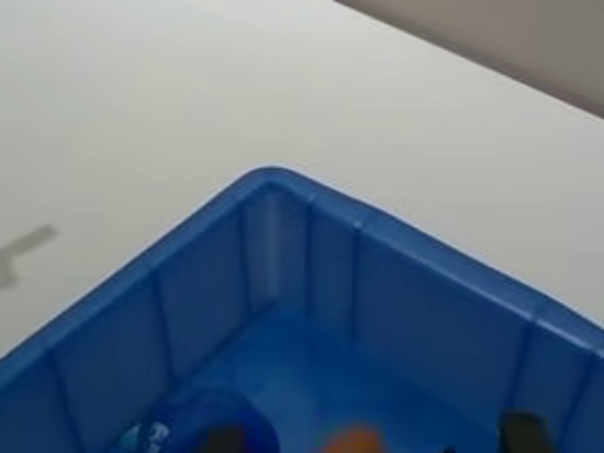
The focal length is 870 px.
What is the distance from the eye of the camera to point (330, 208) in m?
0.34

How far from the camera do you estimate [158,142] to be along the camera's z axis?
1.604 ft

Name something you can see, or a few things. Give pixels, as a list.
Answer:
- blue doll (180, 443)

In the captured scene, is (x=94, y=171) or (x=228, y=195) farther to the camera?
(x=94, y=171)

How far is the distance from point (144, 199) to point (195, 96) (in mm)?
93

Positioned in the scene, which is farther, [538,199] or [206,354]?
[538,199]

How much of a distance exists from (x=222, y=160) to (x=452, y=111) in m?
0.14

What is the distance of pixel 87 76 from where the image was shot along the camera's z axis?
533 millimetres

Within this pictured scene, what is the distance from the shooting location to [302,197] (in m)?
0.35

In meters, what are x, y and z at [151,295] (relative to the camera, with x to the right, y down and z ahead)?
(-0.055, 0.025, 0.322)

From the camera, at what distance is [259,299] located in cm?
38.4

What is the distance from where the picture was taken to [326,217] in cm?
34.3

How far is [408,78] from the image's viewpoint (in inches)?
21.02

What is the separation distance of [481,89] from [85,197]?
240 millimetres

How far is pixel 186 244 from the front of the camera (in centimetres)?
32.7

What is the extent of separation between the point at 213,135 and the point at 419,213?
12.6 centimetres

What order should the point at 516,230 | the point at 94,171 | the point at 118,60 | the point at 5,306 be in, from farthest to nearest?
1. the point at 118,60
2. the point at 94,171
3. the point at 516,230
4. the point at 5,306

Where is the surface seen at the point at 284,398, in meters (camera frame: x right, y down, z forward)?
(-0.007, 0.071, 0.358)
